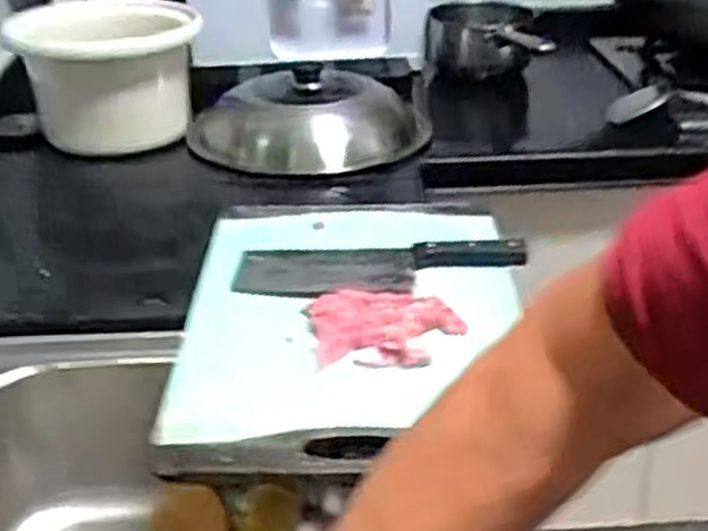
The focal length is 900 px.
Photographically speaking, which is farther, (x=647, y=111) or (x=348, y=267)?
(x=647, y=111)

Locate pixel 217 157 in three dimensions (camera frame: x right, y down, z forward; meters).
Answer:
(-0.170, -0.135, 1.124)

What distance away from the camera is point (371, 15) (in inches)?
55.14

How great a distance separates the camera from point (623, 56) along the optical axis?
1546mm

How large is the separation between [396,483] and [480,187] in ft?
2.64

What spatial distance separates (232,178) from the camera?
3.492 feet

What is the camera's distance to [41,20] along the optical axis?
1.23m

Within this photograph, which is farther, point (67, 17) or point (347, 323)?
point (67, 17)

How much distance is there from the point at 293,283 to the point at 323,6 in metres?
0.69

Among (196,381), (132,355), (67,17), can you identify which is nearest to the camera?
(196,381)

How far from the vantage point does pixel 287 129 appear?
1.11 m

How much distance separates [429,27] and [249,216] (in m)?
0.56

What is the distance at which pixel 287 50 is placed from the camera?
4.663 ft

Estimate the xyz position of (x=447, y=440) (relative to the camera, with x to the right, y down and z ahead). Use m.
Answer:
(0.039, 0.072, 0.369)

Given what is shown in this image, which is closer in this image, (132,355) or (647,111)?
(132,355)

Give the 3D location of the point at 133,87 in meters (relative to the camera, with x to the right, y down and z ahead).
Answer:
(-0.276, -0.222, 1.136)

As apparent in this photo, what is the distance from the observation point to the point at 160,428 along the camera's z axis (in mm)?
676

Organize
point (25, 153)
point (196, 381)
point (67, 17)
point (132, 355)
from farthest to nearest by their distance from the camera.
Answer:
point (67, 17) → point (25, 153) → point (132, 355) → point (196, 381)

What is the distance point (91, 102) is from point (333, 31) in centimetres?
44.1

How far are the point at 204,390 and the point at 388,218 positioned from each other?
0.33 meters

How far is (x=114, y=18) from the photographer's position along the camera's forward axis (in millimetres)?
1278

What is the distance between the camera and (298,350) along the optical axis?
2.507 ft

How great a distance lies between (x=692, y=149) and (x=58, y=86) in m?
0.81
